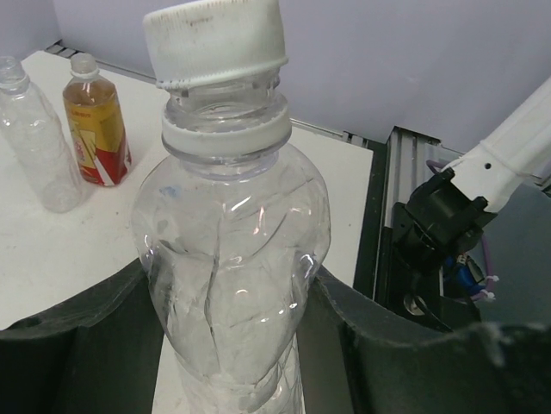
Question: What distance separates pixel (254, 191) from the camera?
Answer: About 9.0 centimeters.

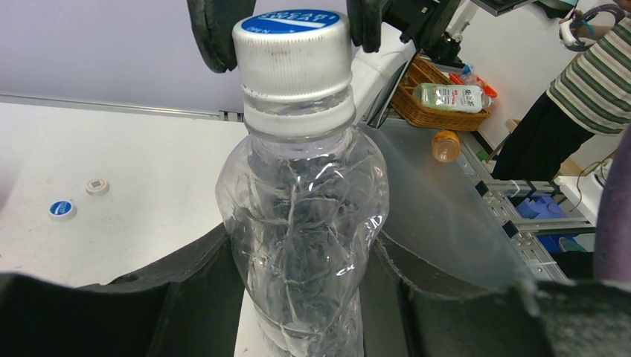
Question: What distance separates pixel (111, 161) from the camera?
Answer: About 54.9 centimeters.

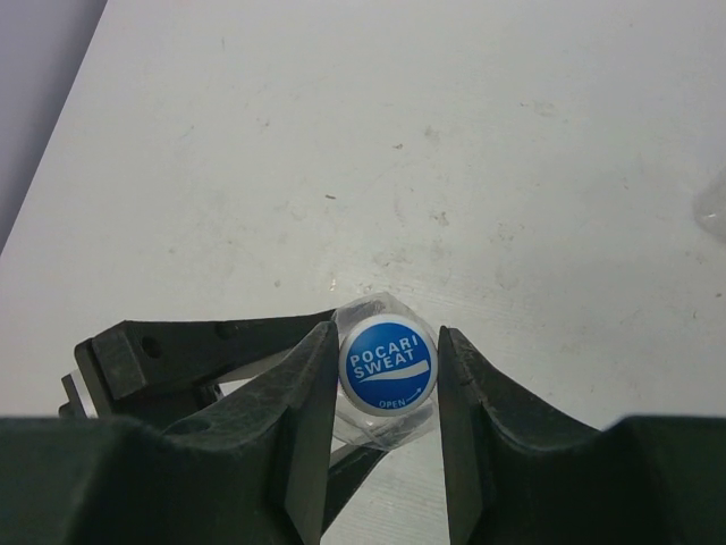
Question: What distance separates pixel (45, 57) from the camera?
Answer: About 64.3 centimeters.

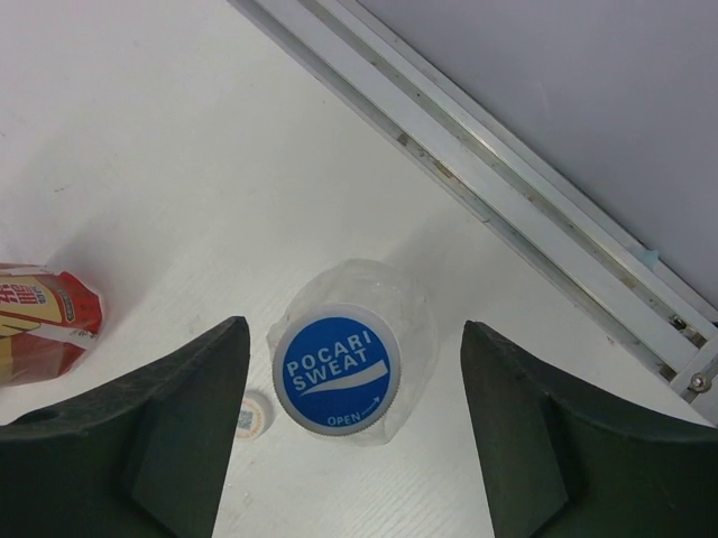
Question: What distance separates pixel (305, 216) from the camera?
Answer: About 32.9 centimeters.

